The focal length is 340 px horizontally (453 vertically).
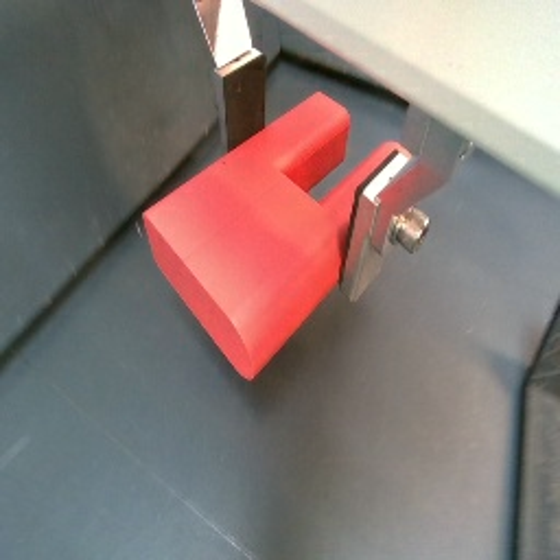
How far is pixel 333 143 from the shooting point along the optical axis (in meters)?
0.186

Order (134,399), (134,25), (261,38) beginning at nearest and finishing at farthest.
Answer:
(134,399) < (134,25) < (261,38)

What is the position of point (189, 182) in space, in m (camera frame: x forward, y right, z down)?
(0.154, -0.038, -0.034)

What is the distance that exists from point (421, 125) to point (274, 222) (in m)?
0.061

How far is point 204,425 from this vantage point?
0.473 feet

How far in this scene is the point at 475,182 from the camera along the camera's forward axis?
0.226 metres

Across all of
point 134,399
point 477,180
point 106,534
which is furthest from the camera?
point 477,180

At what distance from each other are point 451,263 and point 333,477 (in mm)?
115

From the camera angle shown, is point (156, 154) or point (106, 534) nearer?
point (106, 534)

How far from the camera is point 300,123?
0.180 m

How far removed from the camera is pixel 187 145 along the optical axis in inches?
8.59

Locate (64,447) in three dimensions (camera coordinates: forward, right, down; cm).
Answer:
(13.8, -8.5, 5.0)

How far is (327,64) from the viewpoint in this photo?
27.8 centimetres

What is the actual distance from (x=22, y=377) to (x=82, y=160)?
0.084 metres

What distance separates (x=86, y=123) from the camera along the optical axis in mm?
178

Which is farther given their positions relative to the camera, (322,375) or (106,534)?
(322,375)

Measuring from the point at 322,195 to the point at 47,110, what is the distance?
5.97 inches

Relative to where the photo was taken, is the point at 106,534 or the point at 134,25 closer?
the point at 106,534

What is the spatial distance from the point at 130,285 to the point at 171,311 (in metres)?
0.027

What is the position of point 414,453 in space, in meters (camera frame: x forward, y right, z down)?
(0.141, 0.058, 0.053)

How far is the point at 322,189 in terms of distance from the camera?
21.8cm

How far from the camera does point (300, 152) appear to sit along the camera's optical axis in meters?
0.171

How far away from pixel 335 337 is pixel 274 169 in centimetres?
6.7
